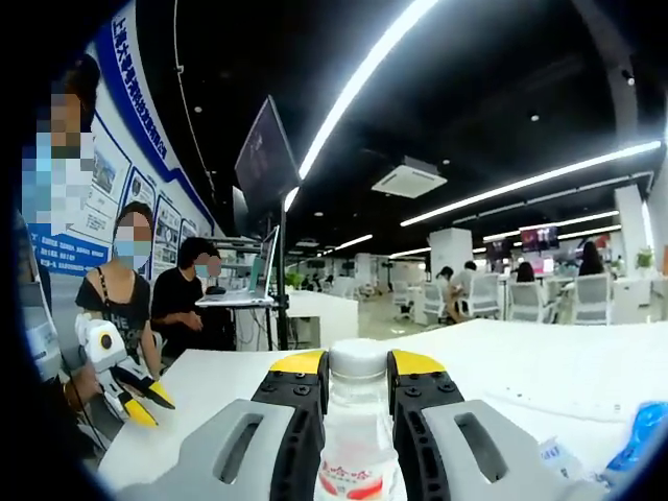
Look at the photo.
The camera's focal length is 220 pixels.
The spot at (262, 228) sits 1.6 metres from the camera.
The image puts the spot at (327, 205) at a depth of 4.8 metres.
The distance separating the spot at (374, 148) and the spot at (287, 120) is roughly 1.3 metres.
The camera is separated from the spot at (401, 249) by 5.3 metres.
